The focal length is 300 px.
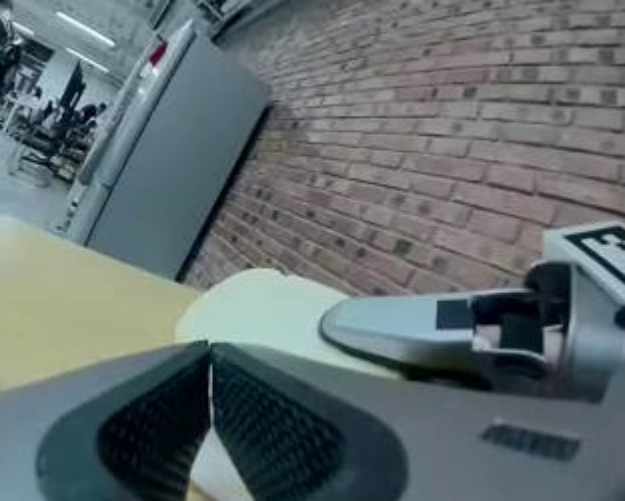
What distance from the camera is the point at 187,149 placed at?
125.5 cm

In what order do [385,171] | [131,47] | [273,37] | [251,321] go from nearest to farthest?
[251,321]
[385,171]
[273,37]
[131,47]

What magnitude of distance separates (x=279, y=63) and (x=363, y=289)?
147.2cm

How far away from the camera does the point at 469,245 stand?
73.2 cm

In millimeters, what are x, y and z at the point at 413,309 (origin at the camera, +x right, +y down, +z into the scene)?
(48, 28, 150)

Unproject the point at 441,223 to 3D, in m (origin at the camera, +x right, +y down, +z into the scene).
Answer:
(0.328, -0.060, 0.790)

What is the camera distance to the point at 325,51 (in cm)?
133.2

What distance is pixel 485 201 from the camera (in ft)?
2.384

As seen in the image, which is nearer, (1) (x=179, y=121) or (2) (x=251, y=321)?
(2) (x=251, y=321)

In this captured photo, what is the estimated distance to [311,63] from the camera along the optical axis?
1.382 meters

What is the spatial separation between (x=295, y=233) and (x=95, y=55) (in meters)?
4.599

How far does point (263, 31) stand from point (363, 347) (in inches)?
100.96

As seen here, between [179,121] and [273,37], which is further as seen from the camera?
[273,37]

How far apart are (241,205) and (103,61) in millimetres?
4068

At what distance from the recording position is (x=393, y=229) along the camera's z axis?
876mm

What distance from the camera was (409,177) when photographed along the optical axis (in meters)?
0.882

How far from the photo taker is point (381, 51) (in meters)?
1.075

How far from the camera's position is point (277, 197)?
125.8cm

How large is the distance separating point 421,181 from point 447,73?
36.8 centimetres

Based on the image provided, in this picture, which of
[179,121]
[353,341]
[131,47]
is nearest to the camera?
[353,341]

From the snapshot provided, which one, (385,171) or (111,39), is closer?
(385,171)

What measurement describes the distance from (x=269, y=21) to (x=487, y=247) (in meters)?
2.319

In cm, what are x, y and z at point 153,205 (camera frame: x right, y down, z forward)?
(-73.2, -19.5, 126.0)
